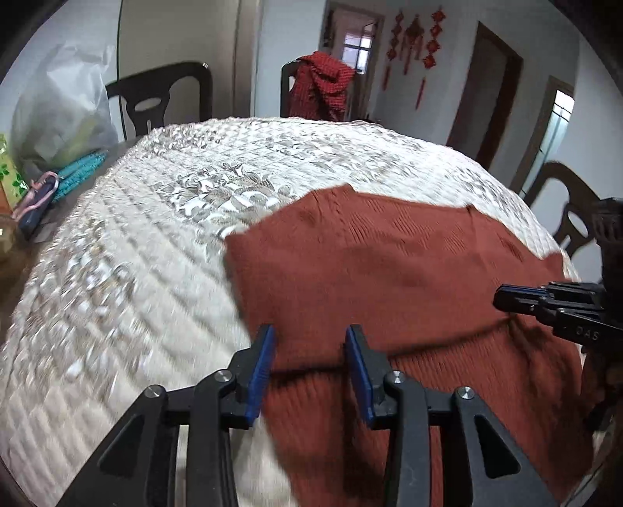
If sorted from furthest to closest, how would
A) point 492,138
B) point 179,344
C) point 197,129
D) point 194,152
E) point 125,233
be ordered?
point 492,138 → point 197,129 → point 194,152 → point 125,233 → point 179,344

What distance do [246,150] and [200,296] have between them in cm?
26.4

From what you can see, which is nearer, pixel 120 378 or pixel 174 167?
pixel 120 378

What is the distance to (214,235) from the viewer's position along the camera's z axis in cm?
19.5

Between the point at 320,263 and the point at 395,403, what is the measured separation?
0.11 meters

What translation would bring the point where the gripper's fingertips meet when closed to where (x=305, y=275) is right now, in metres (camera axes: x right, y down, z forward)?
(-0.002, -0.030, 0.022)

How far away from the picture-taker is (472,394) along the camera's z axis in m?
0.06

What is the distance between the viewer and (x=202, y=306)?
14.8 cm

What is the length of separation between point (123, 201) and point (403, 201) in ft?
1.11

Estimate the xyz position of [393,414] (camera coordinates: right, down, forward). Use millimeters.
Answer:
(28, 48, 64)

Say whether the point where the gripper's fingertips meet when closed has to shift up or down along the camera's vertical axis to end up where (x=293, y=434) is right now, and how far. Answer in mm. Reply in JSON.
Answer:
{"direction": "down", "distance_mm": 45}

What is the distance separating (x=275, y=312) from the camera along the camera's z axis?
13.4 centimetres

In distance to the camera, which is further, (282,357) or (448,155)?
(448,155)

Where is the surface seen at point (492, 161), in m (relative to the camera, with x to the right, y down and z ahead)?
(2.266, -1.310, 2.094)

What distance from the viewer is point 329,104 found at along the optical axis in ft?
3.02

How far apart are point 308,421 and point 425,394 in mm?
62

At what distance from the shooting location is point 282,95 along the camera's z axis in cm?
91.2

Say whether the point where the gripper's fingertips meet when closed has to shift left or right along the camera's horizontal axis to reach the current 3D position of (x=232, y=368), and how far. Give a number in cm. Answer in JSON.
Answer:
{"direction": "left", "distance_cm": 2.9}

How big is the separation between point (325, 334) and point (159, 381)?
102mm

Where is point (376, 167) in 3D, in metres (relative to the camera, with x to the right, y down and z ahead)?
(0.103, -0.153, 0.335)

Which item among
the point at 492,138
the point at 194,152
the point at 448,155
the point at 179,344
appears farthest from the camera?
the point at 492,138

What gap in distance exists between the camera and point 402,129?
94.94 inches

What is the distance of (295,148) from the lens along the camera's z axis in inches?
13.72

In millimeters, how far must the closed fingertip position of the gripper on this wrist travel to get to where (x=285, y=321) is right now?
13

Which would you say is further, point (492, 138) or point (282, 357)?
point (492, 138)

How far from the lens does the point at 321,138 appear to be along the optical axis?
1.315ft

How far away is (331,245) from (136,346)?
15.4cm
